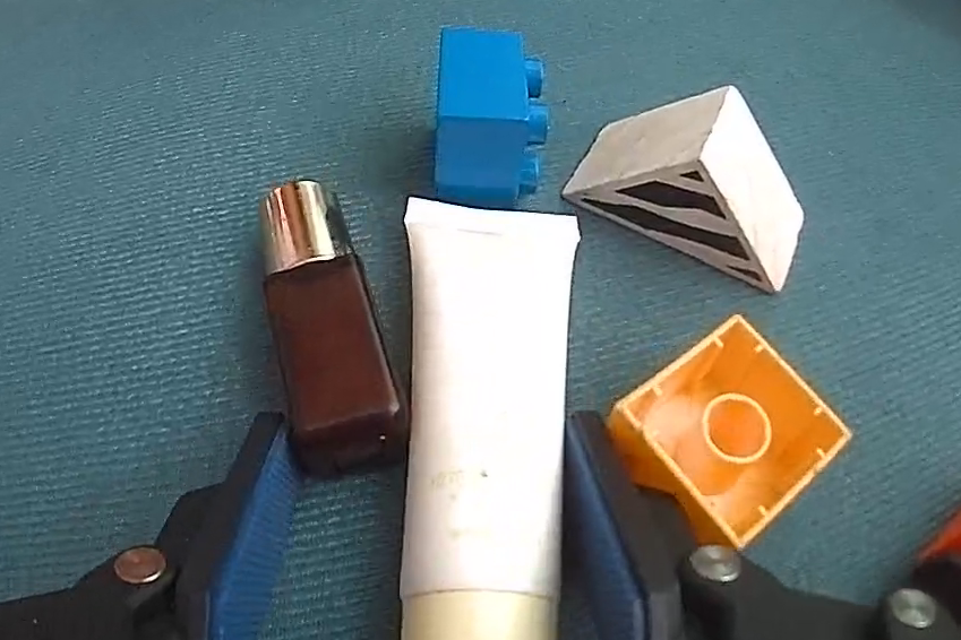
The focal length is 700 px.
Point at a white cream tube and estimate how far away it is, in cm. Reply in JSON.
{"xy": [492, 275], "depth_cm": 13.1}
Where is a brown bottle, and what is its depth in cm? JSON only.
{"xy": [348, 413], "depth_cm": 11.1}
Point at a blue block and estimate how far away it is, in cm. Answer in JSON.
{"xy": [492, 122], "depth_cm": 13.8}
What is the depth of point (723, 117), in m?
0.139
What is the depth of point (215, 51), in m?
0.211
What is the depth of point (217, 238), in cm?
16.0
